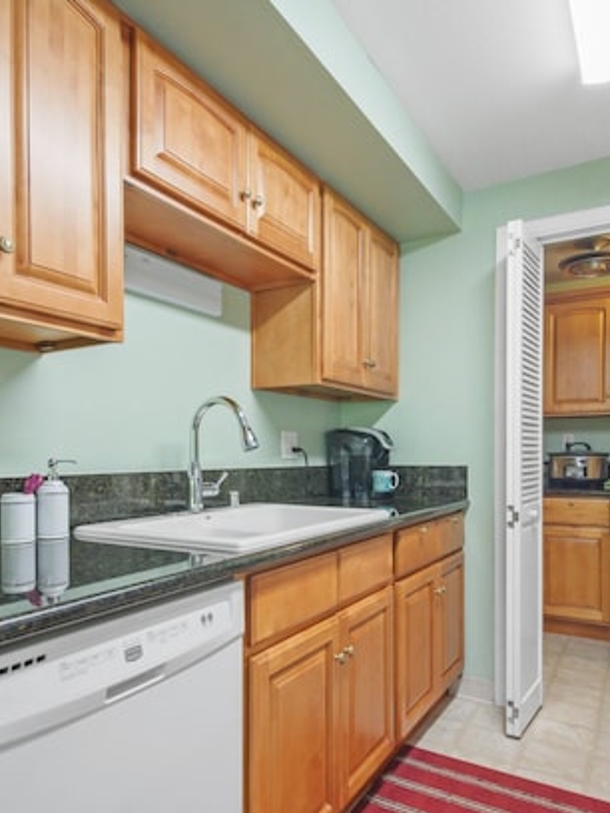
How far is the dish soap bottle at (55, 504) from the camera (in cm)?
137.3
